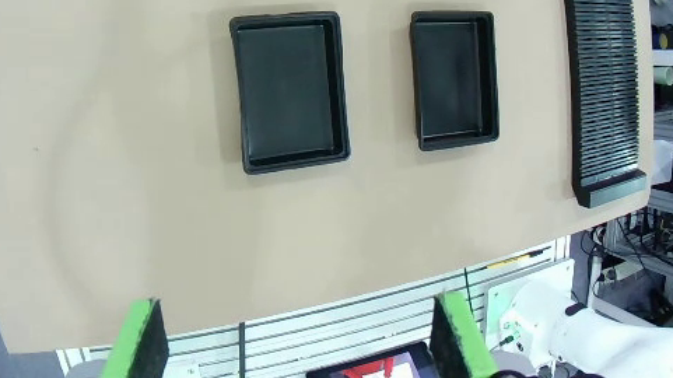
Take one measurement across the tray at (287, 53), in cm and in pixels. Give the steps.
Physical span ~ 18.9 cm
Edges: (283, 15), (298, 167)
Span in pixels = sqrt((298 - 283)**2 + (167 - 15)**2) = 153 px
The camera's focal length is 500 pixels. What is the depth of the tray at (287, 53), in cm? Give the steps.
Depth = focal length * physical span / span in pixels = 500 * 18.9 / 153 = 61.8 cm
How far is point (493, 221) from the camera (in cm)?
76.5
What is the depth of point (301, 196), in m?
0.666
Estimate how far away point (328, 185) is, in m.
0.674
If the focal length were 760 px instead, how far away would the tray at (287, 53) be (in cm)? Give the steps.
Depth = focal length * physical span / span in pixels = 760 * 18.9 / 153 = 93.9 cm
